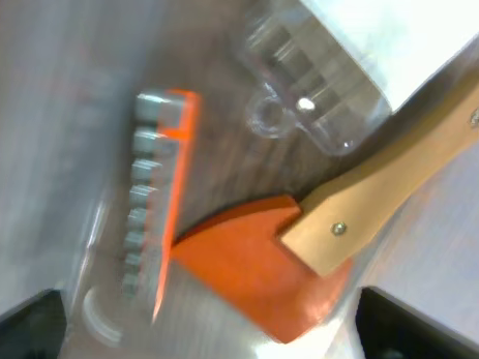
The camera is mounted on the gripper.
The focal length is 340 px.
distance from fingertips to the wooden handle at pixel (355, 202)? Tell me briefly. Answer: Right now, the wooden handle at pixel (355, 202) is 96 millimetres from the gripper tips.
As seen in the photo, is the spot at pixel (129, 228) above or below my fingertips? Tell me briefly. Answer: The spot at pixel (129, 228) appears above the fingertips in the photo.
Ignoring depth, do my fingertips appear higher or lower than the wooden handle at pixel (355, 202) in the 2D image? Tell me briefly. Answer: The fingertips are lower in the 2D image.
